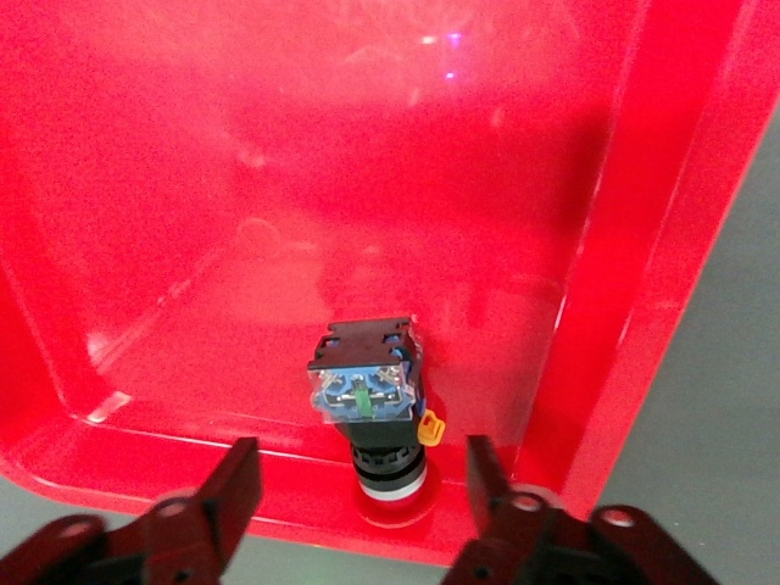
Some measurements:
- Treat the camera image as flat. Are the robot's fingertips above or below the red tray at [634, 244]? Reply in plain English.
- In the camera image, the robot's fingertips are below the red tray at [634, 244].
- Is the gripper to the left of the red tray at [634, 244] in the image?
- yes
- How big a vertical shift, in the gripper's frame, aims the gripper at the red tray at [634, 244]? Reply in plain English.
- 8.0 centimetres up.
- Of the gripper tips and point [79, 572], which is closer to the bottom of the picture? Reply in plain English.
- Point [79, 572] is nearer the bottom of the picture than the gripper tips.
